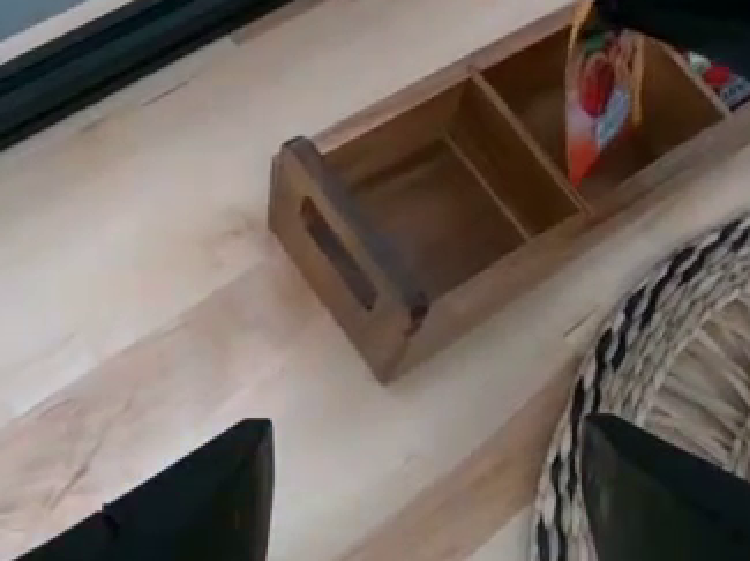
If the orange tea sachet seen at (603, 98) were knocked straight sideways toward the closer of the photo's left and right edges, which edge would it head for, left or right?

right

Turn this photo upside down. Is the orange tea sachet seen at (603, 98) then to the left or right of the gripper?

left

